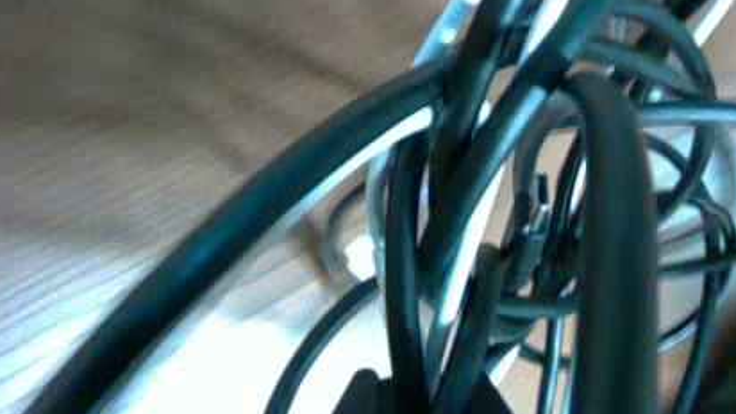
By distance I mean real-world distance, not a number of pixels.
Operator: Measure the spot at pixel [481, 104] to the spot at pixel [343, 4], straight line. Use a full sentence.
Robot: The distance of the spot at pixel [481, 104] from the spot at pixel [343, 4] is about 17.7 centimetres.
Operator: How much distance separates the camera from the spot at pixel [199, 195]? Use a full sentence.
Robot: From where the picture was taken, the spot at pixel [199, 195] is about 22.4 centimetres away.
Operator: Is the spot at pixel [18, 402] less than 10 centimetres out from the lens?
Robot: Nope
